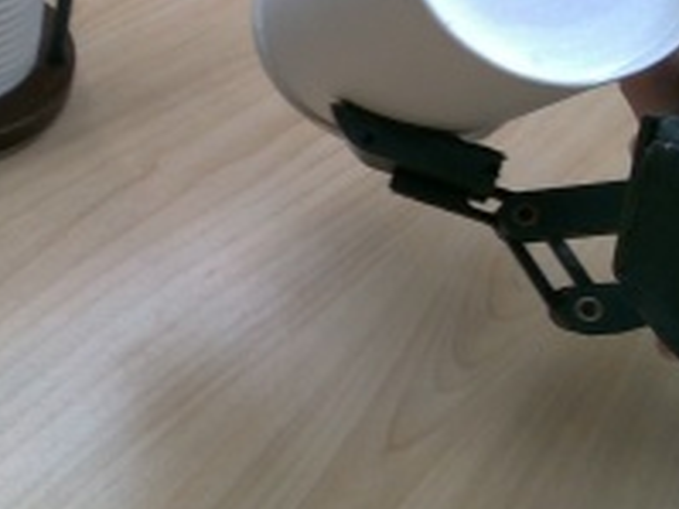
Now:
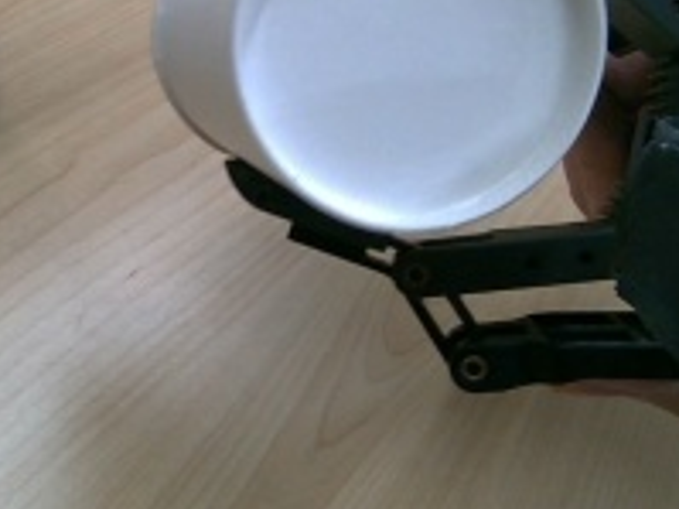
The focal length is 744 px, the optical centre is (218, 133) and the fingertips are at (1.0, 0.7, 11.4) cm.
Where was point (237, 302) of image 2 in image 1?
[311, 305]
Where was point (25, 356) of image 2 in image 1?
[109, 345]
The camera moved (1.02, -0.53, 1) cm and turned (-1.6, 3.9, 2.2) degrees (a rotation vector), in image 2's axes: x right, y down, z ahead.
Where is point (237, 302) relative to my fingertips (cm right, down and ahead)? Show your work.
In image 1: (311, 305)
Lens distortion: small
Without the rotation = (311, 305) rotated by (1.6, -3.9, -2.2) degrees = (266, 280)
Shift in x = 266 − 237 = 29 px
Pixels from centre = 266 − 218 = 48 px
Depth = (focal length × move right − pixels from centre × move ahead) ÷ shift = (744 × 1.02 − 48 × 1) ÷ 29 = (758.88 − 48) ÷ 29 = 710.88 ÷ 29 = 24.5 cm
Right of the camera = (x − centre x) × depth ÷ focal length = (237 − 218) × 24.5 ÷ 744 = 0.6 cm
Down from the camera = (y − centre y) × depth ÷ focal length = (302 − 133) × 24.5 ÷ 744 = 5.6 cm
From the fingertips = (right, down, depth) − fingertips = (0.6, 5.6, 24.5) − (1.0, 0.7, 11.4) = (-0.4, 4.9, 13.1) cm
Between the fingers? no
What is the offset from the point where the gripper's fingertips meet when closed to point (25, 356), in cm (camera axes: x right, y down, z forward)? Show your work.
In image 1: (109, 345)
Lens distortion: small
Without the rotation = (109, 345) rotated by (1.6, -3.9, -2.2) degrees = (66, 330)
Shift in x = 66 − 25 = 41 px
Pixels from centre = 66 − 218 = -152 px
Depth = (focal length × move right − pixels from centre × move ahead) ÷ shift = (744 × 1.02 − (-152) × 1) ÷ 41 = (758.88 − (-152)) ÷ 41 = 910.88 ÷ 41 = 22.2 cm
Right of the camera = (x − centre x) × depth ÷ focal length = (25 − 218) × 22.2 ÷ 744 = -5.8 cm
Down from the camera = (y − centre y) × depth ÷ focal length = (356 − 133) × 22.2 ÷ 744 = 6.7 cm
From the fingertips = (right, down, depth) − fingertips = (-5.8, 6.7, 22.2) − (1.0, 0.7, 11.4) = (-6.8, 6.0, 10.8) cm
Between the fingers? no
